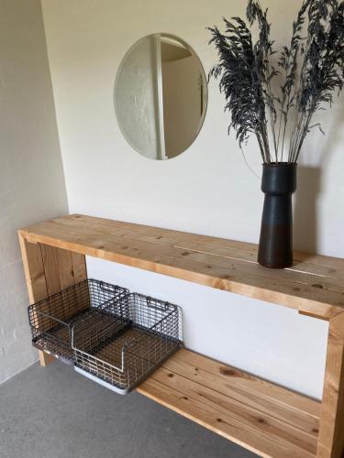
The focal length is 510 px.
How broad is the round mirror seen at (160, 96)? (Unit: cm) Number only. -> 46
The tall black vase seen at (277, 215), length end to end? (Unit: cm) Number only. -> 31
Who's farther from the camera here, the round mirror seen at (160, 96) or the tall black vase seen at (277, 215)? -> round mirror
